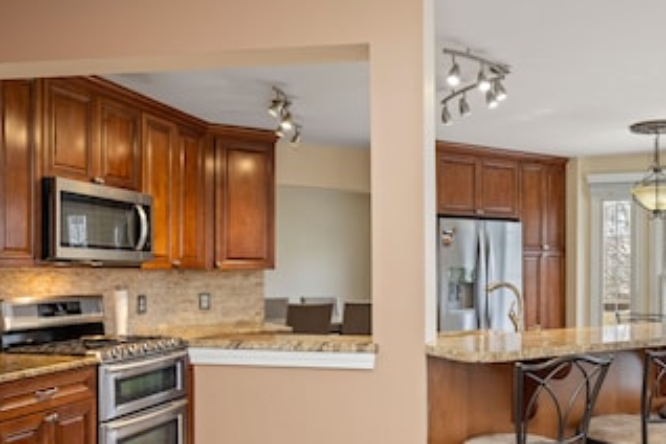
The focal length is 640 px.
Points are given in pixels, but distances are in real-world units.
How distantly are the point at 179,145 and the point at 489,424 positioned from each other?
300cm

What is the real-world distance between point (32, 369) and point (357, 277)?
128 inches

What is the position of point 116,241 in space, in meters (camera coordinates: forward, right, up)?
(3.83, -1.14, -0.13)

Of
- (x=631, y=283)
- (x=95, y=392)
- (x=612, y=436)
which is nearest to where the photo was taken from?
(x=612, y=436)

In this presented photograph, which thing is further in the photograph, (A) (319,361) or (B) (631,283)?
(B) (631,283)

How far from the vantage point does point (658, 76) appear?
338 cm

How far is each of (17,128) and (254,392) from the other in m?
1.88

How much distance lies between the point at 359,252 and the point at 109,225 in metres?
2.58

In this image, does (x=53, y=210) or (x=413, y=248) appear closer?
(x=413, y=248)

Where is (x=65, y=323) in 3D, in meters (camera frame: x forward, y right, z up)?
(3.87, -1.43, -0.58)

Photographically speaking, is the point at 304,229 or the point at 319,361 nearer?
the point at 319,361

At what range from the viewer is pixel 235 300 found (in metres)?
5.09

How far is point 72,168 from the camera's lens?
3.66m

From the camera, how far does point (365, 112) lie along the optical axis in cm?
431

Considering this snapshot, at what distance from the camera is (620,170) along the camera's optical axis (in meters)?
5.53

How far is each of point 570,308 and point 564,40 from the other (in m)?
3.32

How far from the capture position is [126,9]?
2628 millimetres

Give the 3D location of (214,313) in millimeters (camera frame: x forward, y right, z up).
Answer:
(4982, -837, -693)

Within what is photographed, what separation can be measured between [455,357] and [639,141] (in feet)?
12.6

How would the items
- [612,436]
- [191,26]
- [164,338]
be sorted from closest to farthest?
[612,436] < [191,26] < [164,338]

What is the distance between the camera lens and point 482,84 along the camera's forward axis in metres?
3.58

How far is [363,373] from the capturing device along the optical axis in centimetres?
217

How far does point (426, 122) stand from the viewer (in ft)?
7.21
